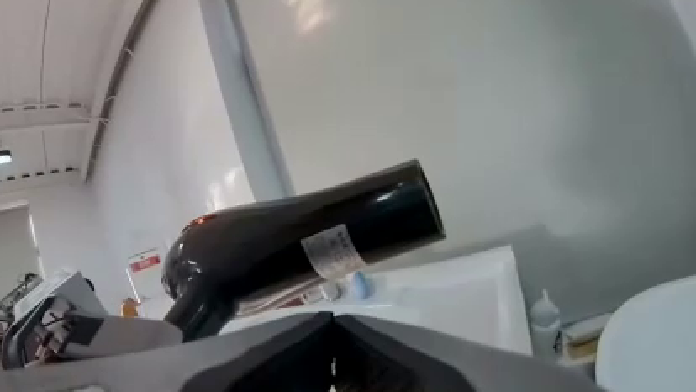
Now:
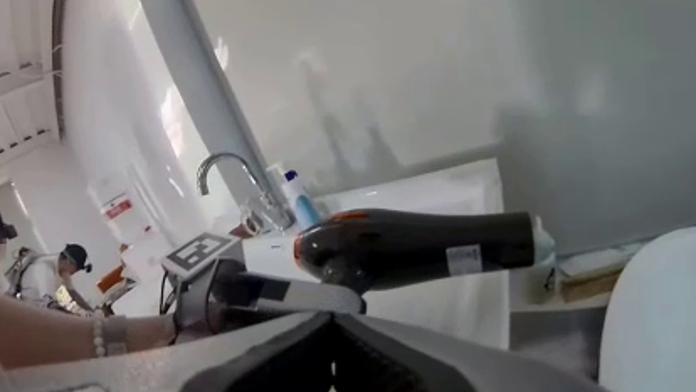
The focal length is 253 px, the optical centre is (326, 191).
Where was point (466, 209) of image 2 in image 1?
[487, 285]
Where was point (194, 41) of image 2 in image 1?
[258, 132]
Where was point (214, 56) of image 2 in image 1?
[277, 146]
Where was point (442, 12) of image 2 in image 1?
[469, 136]
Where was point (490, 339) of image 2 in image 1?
[519, 352]
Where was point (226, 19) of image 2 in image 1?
[292, 118]
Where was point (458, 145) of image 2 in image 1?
[478, 236]
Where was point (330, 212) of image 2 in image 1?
[377, 287]
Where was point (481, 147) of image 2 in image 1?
[497, 237]
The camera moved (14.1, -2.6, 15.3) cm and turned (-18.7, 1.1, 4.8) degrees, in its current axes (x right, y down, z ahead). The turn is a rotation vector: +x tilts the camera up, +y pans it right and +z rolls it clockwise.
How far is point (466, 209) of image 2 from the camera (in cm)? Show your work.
Same point in image 1: (487, 285)
Lens distortion: too large to triangulate
Depth by eye ≈ 40.8 cm
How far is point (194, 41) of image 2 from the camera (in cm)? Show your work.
Same point in image 1: (258, 132)
Lens distortion: too large to triangulate
Depth by eye ≈ 83.9 cm
